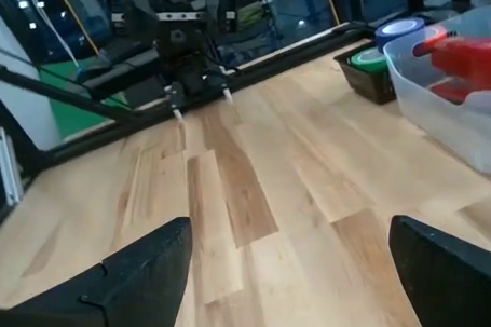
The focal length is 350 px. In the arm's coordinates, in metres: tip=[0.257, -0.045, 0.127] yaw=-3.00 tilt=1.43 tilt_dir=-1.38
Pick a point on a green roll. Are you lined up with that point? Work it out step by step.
Green roll: at (368, 60)
Where the gripper would land if lowered vertically: below the image
Error right in the image ~ 0.112 m
Error up in the image ~ 0.387 m
Image right, in the arm's axes = (cos(yaw), sin(yaw)) = (cos(-3.00), sin(-3.00)) = (-0.990, -0.141)
Image up, in the arm's axes = (-sin(yaw), cos(yaw)) = (0.141, -0.990)
Move = error right * image right + error up * image up = 0.112 * (-0.990, -0.141) + 0.387 * (0.141, -0.990) = (-0.056, -0.399) m
Goal = tip + move = (0.257, -0.045) + (-0.056, -0.399) = (0.201, -0.444) m
Length of the move = sqrt((-0.056)**2 + (-0.399)**2) = 0.403 m
Lined up (within 0.02 m)? 0.403 >= 0.02, so no
